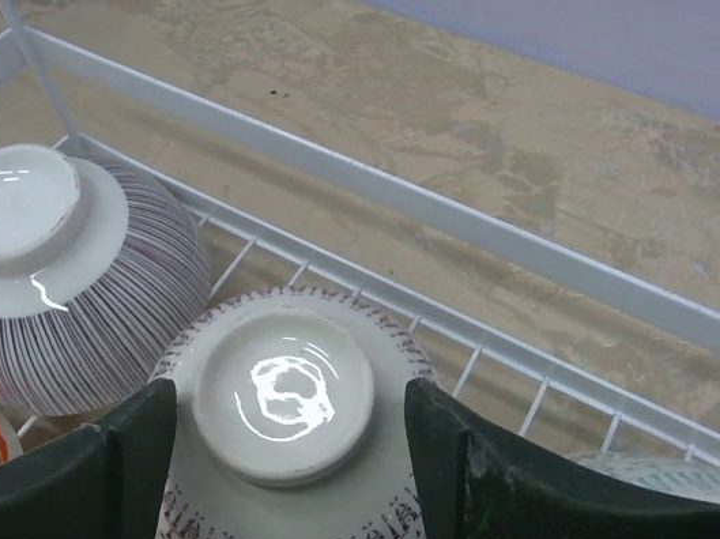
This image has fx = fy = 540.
- What is the projected distance from the fingertips to the purple-patterned bowl at pixel (68, 268) along the approach direction in cm? Roughly is fine.
- roughly 4 centimetres
- Horizontal alignment with the purple-patterned bowl at pixel (68, 268) requires moving which way, left or right?
- left
